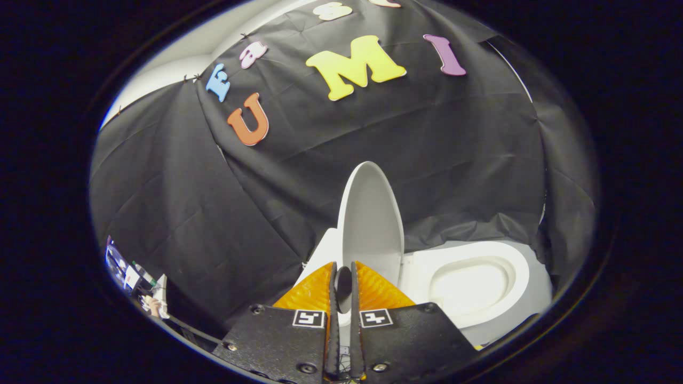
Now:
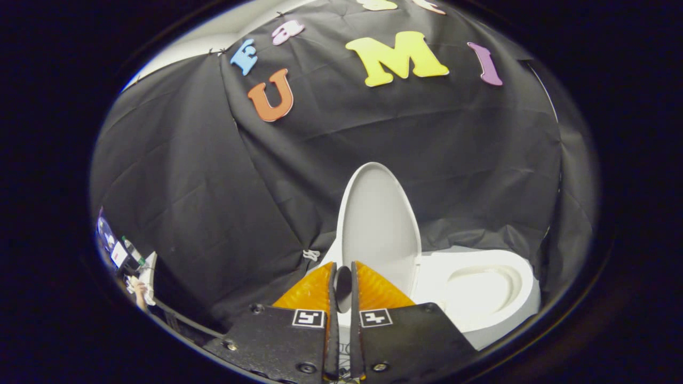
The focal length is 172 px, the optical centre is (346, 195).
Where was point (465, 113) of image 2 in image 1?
[431, 110]
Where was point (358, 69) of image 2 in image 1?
[320, 85]
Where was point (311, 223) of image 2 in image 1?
[305, 237]
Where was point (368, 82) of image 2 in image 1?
[331, 96]
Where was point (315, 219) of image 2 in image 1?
[308, 232]
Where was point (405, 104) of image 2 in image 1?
[370, 112]
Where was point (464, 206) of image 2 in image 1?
[449, 201]
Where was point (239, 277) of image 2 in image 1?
[246, 293]
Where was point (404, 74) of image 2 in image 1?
[364, 83]
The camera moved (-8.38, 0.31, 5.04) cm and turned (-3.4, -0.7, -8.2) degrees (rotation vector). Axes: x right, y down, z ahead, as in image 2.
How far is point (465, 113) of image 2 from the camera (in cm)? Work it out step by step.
Same point in image 1: (431, 110)
Lens distortion: too large to triangulate
Depth by eye ~ 58.8 cm
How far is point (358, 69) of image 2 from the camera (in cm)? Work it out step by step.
Same point in image 1: (320, 85)
Lens distortion: too large to triangulate
Depth by eye ~ 62.4 cm
